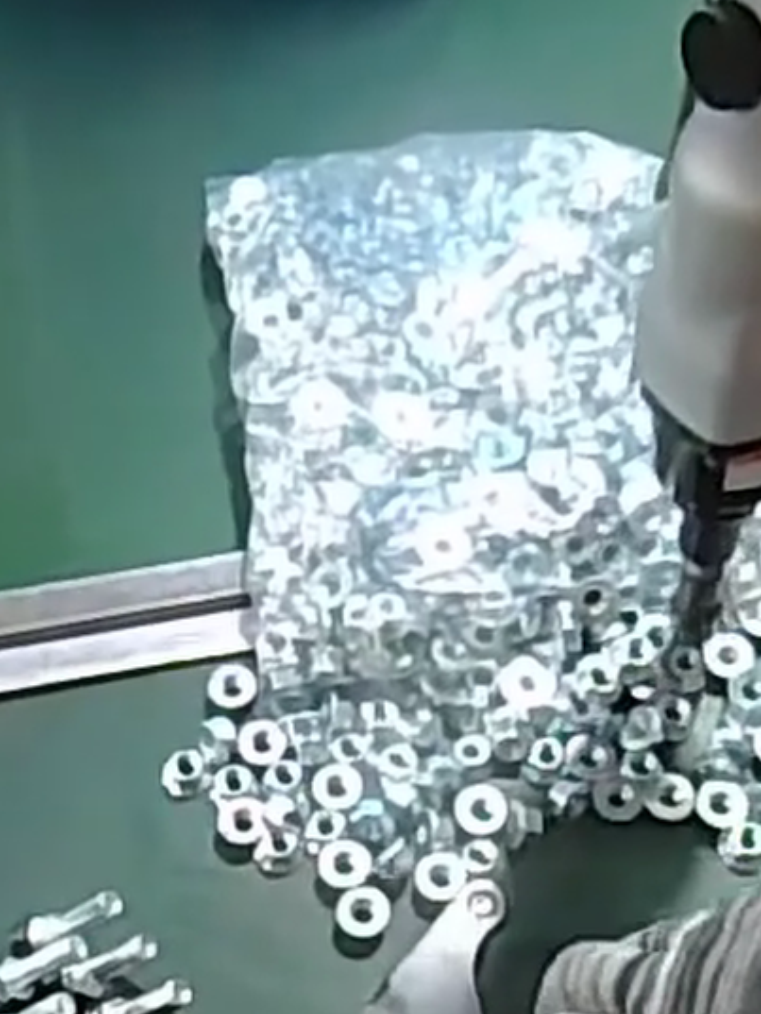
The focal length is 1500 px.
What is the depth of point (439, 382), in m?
0.534
